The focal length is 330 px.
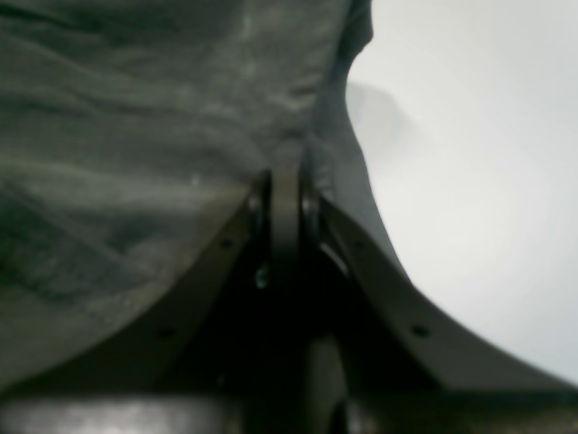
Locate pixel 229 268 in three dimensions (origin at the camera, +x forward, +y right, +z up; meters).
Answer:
(0.075, -0.013, -0.012)

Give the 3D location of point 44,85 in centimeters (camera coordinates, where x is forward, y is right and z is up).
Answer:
(17.5, -13.1, 7.0)

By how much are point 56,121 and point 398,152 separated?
209 mm

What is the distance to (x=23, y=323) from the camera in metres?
0.133

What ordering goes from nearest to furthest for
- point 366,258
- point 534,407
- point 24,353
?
point 534,407
point 366,258
point 24,353

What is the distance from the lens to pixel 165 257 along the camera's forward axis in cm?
16.2

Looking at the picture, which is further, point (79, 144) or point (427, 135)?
point (427, 135)

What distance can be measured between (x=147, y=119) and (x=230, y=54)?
0.228 feet

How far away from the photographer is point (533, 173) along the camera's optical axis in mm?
244

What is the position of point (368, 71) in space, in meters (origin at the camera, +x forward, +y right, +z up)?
(0.248, 0.060, 0.109)

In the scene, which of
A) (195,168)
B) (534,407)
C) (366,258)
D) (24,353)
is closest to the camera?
(534,407)

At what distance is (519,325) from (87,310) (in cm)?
24.5

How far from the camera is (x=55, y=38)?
181 mm

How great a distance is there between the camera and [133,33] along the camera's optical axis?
0.652ft

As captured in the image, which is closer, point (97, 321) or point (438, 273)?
point (97, 321)

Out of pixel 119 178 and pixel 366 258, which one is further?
pixel 119 178

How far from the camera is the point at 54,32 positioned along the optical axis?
18.1cm

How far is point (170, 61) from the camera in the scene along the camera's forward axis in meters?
0.203

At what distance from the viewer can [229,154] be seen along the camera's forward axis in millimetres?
194

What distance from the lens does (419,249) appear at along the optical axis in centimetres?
21.6

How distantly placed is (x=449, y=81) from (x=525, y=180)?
0.307 ft

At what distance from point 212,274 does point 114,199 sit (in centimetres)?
11.6

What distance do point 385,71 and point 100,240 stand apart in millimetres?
224
